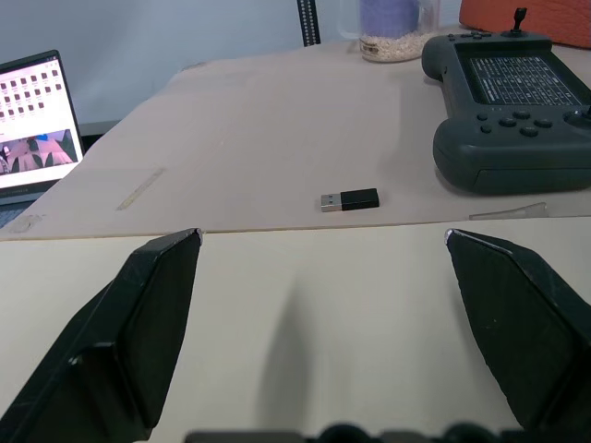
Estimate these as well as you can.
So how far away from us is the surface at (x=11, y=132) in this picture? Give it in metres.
0.619

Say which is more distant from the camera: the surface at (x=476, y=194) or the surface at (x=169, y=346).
surface at (x=476, y=194)

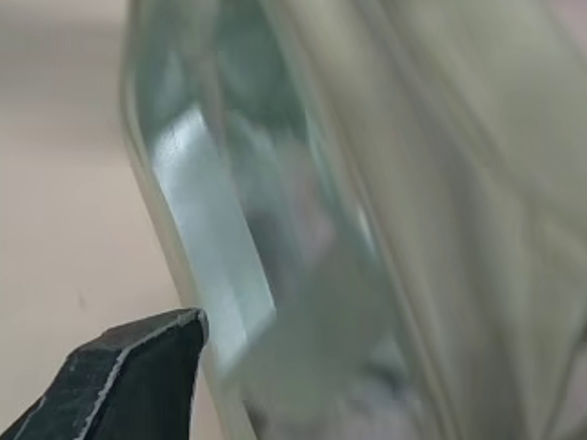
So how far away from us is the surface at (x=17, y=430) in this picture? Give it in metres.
0.070

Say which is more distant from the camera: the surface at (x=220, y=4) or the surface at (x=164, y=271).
surface at (x=164, y=271)

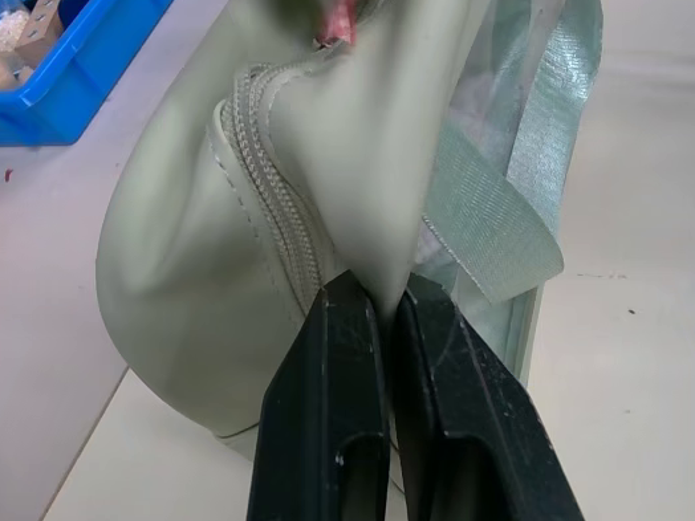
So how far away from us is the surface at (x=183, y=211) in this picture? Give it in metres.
0.102

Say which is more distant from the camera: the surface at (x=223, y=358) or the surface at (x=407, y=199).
surface at (x=223, y=358)

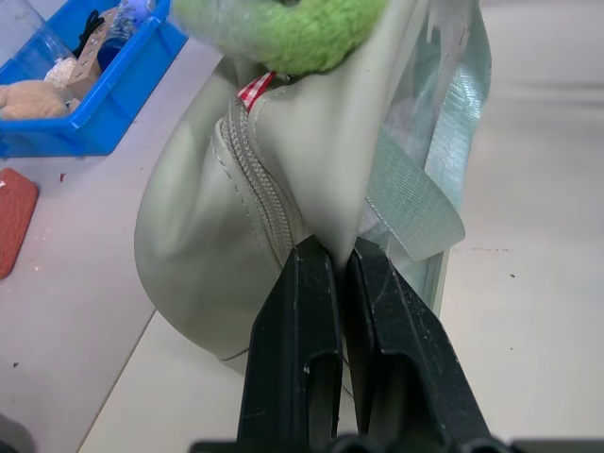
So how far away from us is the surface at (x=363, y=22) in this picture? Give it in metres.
0.090

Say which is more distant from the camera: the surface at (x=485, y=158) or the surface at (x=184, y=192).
surface at (x=485, y=158)

